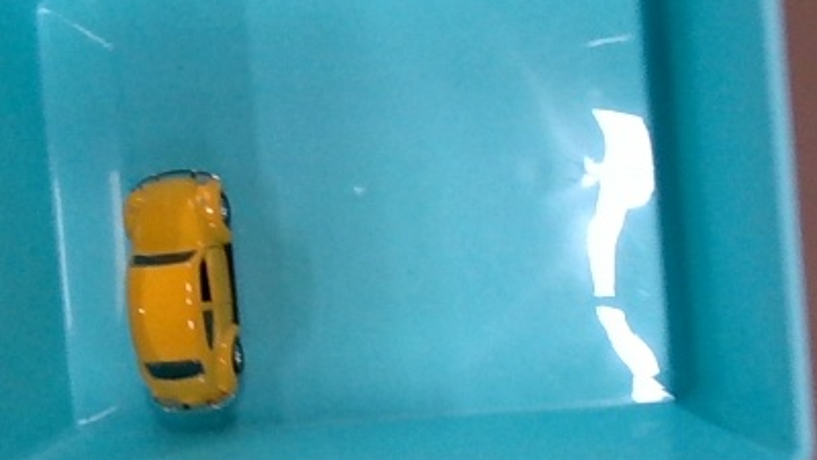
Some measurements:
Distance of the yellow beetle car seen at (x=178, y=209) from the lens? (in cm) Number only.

35.2

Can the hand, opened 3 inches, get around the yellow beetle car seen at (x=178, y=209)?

yes

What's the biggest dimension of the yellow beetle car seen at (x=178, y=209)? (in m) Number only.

0.106

